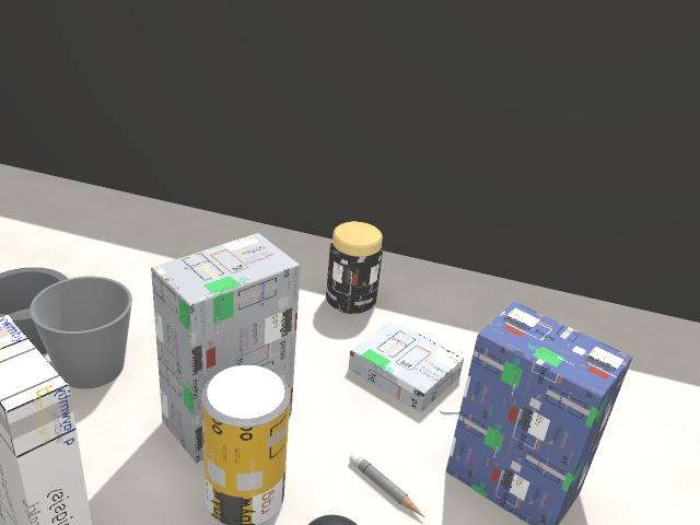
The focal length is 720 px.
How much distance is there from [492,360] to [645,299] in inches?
22.88

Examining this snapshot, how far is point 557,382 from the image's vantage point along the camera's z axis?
53.6cm

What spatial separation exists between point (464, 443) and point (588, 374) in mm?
138

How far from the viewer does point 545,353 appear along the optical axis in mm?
552

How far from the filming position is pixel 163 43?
106.4cm

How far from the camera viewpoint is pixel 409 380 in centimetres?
71.3

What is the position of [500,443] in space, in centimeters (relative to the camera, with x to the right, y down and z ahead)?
(12.4, 14.9, 59.6)

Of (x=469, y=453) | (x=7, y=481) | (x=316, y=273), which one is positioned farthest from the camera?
(x=316, y=273)

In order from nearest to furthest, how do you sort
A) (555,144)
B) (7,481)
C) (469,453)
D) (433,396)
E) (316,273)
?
(7,481), (469,453), (433,396), (316,273), (555,144)

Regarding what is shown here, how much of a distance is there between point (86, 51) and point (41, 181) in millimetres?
219

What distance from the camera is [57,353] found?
2.199 feet

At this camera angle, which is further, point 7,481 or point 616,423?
point 616,423

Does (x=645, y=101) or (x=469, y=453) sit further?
(x=645, y=101)

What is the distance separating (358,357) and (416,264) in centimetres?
23.7

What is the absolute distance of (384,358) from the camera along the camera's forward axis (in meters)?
0.74

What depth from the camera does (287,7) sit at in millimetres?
985

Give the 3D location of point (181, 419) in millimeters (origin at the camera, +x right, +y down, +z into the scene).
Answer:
(-148, 137, 633)

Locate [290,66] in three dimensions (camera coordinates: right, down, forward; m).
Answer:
(-0.085, -0.279, 1.026)

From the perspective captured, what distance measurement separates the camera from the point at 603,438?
707 millimetres

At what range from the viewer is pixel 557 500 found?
581mm

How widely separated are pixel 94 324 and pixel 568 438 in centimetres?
47.3

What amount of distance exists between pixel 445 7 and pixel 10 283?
0.62 metres
